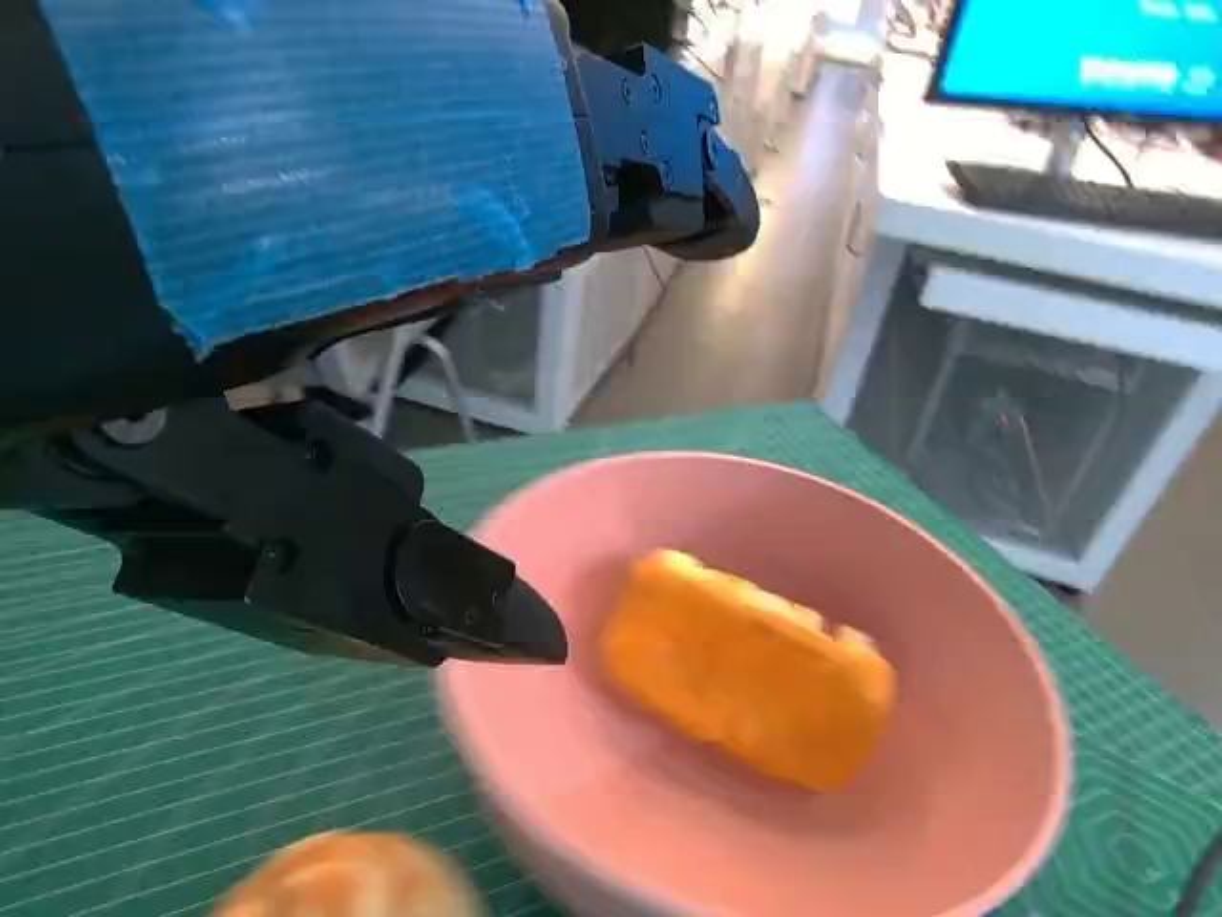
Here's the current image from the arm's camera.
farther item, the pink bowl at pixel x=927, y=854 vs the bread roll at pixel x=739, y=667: The bread roll
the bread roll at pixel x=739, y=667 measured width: 5.8 centimetres
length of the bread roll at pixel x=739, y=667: 9.9 centimetres
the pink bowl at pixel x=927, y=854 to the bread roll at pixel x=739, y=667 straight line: 7.9 centimetres
